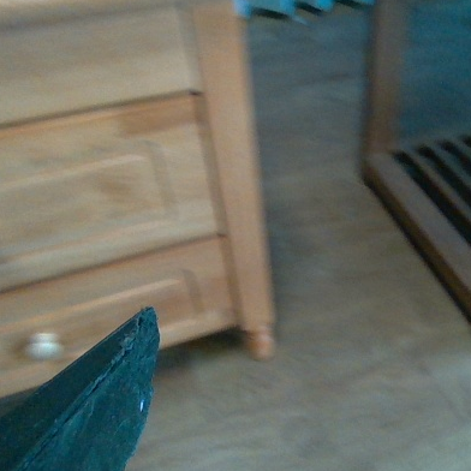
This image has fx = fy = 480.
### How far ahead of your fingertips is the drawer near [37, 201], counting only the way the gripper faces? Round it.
24 centimeters

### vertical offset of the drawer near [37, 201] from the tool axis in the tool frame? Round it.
Down by 10 centimeters

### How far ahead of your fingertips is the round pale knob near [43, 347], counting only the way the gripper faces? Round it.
24 centimeters

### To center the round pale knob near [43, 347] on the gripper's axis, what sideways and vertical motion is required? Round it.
Left by 25 centimeters; down by 26 centimeters

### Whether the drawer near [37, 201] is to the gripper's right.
No

